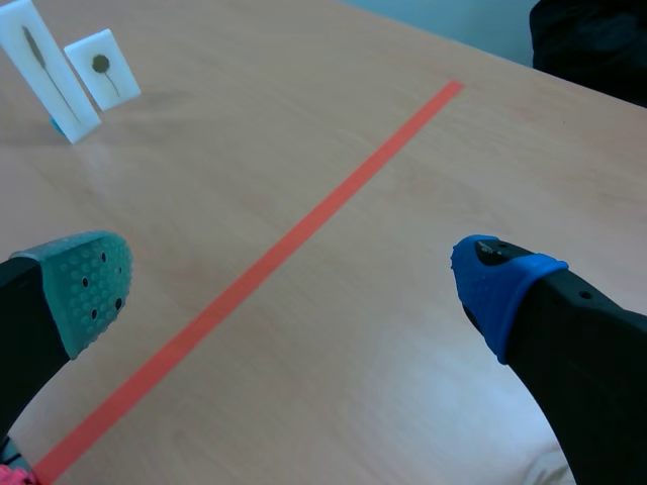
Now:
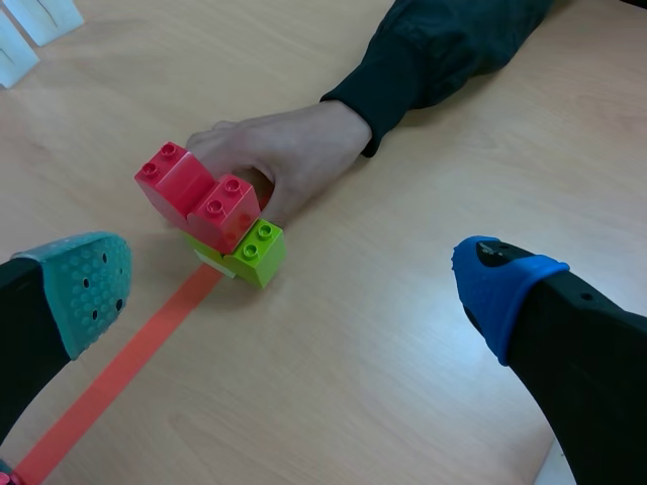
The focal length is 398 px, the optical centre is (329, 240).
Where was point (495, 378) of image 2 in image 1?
[468, 421]
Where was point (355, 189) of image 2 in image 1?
[354, 243]
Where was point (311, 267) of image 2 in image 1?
[310, 309]
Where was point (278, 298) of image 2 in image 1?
[278, 334]
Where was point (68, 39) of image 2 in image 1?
[126, 106]
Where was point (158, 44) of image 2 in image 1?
[198, 113]
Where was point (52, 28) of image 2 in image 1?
[114, 97]
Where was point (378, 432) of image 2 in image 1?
[356, 463]
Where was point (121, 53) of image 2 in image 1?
[168, 119]
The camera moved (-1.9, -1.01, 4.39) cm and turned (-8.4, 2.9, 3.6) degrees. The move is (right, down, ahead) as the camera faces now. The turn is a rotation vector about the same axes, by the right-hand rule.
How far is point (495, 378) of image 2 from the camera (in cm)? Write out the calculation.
In image 1: (468, 421)
Lens distortion: small
With the camera's turn undone = (468, 421) rotated by (8.4, -2.9, -3.6) degrees = (448, 345)
Disparity in x = 448 - 495 = -47 px
Pixels from centre = 448 - 329 = 119 px
Depth = (focal length * move right - pixels from centre * move ahead) / disparity = (398 * (-1.9) - 119 * 4.39) / (-47) = (-756.2 - 522.41) / (-47) = -1278.61 / (-47) = 27.2 cm
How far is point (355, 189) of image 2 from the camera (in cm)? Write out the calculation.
In image 1: (354, 243)
Lens distortion: small
With the camera's turn undone = (354, 243) rotated by (8.4, -2.9, -3.6) degrees = (332, 183)
Disparity in x = 332 - 355 = -23 px
Pixels from centre = 332 - 329 = 3 px
Depth = (focal length * move right - pixels from centre * move ahead) / disparity = (398 * (-1.9) - 3 * 4.39) / (-23) = (-756.2 - 13.17) / (-23) = -769.37 / (-23) = 33.5 cm
